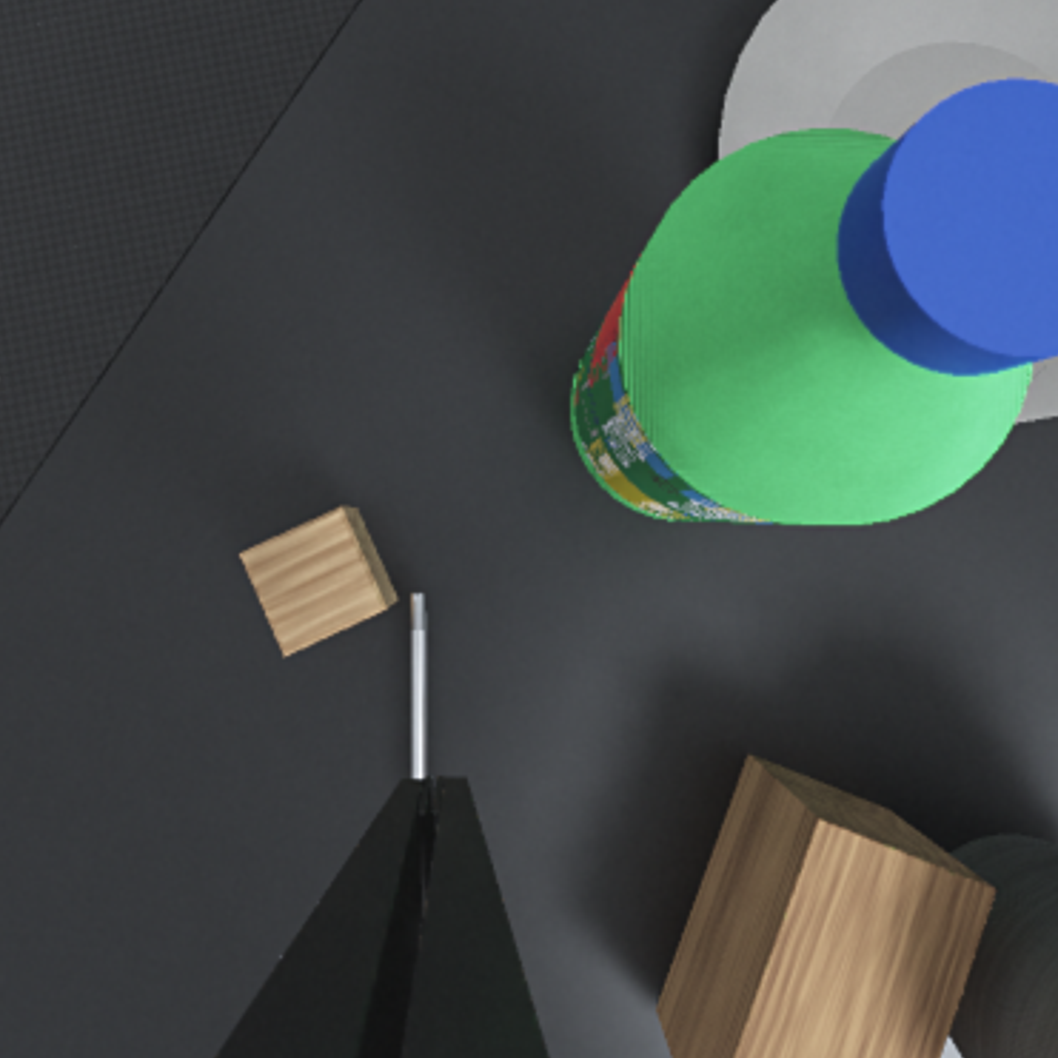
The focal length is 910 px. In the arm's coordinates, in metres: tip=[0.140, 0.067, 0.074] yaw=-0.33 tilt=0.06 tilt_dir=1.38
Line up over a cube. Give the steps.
Cube: pixel (317, 580)
Going straight down, the gripper lands at: (457, 706)
Offset right in the image ≈ -0.033 m
Offset up in the image ≈ 0.038 m
Image right, in the arm's axes = (cos(yaw), sin(yaw)) = (cos(-0.33), sin(-0.33)) = (0.946, -0.324)
Image up, in the arm's axes = (-sin(yaw), cos(yaw)) = (0.324, 0.946)
Move = offset right × image right + offset up × image up = -0.033 × (0.946, -0.324) + 0.038 × (0.324, 0.946) = (-0.019, 0.047) m
Goal = tip + move = (0.140, 0.067) + (-0.019, 0.047) = (0.121, 0.114) m
Distance to move = √((-0.019)² + 0.047²) = 0.051 m
Lined up already (within 0.02 m)? 0.051 ≥ 0.02, so no
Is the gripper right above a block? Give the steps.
Block: pixel (819, 985)
Going straight down, the gripper lands at: (457, 706)
Offset right in the image ≈ 0.082 m
Offset up in the image ≈ -0.051 m
Image right, in the arm's axes = (cos(yaw), sin(yaw)) = (cos(-0.33), sin(-0.33)) = (0.946, -0.324)
Image up, in the arm's axes = (-sin(yaw), cos(yaw)) = (0.324, 0.946)
Move = offset right × image right + offset up × image up = 0.082 × (0.946, -0.324) + (-0.051) × (0.324, 0.946) = (0.061, -0.075) m
Goal = tip + move = (0.140, 0.067) + (0.061, -0.075) = (0.201, -0.008) m
Distance to move = √(0.061² + (-0.075)²) = 0.097 m
Lined up (within 0.02 m)? 0.097 ≥ 0.02, so no
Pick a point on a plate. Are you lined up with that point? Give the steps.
Plate: pixel (1008, 21)
Going straight down, the gripper lands at: (457, 706)
Offset right in the image ≈ 0.170 m
Offset up in the image ≈ 0.198 m
Image right, in the arm's axes = (cos(yaw), sin(yaw)) = (cos(-0.33), sin(-0.33)) = (0.946, -0.324)
Image up, in the arm's axes = (-sin(yaw), cos(yaw)) = (0.324, 0.946)
Move = offset right × image right + offset up × image up = 0.170 × (0.946, -0.324) + 0.198 × (0.324, 0.946) = (0.225, 0.132) m
Goal = tip + move = (0.140, 0.067) + (0.225, 0.132) = (0.365, 0.199) m
Distance to move = √(0.225² + 0.132²) = 0.261 m
Lined up (within 0.02 m)? 0.261 ≥ 0.02, so no
